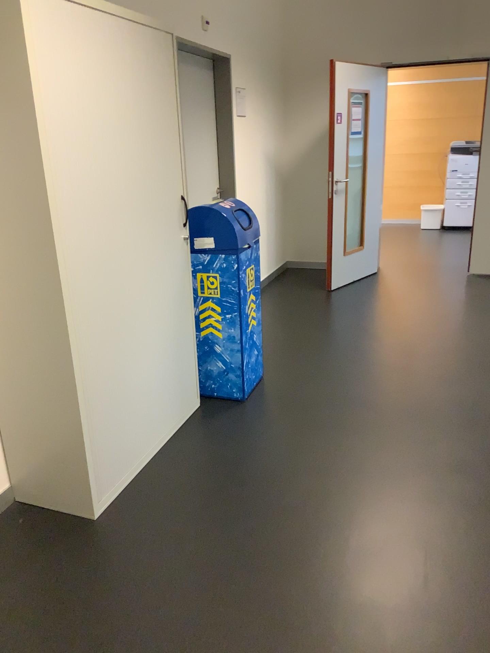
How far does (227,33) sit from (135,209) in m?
2.45

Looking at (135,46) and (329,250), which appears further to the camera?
(329,250)

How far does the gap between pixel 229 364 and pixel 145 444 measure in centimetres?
74

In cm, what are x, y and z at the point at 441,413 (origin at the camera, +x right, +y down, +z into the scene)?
(103, 49, 284)

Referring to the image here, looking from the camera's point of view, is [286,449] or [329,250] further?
[329,250]

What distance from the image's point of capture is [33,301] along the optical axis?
190 centimetres

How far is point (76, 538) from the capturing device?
2.03 metres

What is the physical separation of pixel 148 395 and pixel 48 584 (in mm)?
874

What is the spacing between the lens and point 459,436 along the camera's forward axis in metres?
2.62

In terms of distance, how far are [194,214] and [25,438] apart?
1.30 metres

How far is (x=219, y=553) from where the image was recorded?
6.35 feet

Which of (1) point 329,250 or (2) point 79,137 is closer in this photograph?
(2) point 79,137

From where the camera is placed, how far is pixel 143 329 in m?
2.38

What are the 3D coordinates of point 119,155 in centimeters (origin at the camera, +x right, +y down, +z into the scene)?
(-48, -63, 209)

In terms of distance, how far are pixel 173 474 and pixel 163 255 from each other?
99 cm

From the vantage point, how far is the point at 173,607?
1.72 metres

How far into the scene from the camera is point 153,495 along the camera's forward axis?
2.26m

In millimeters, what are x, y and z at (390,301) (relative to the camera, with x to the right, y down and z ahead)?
(1286, -161, 4758)

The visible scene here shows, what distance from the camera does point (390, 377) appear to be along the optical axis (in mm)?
3281

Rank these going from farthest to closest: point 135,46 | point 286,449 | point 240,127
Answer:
point 240,127
point 286,449
point 135,46

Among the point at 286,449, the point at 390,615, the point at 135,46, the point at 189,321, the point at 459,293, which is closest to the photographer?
the point at 390,615

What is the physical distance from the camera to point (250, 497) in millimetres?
2234

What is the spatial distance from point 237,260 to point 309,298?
6.70ft
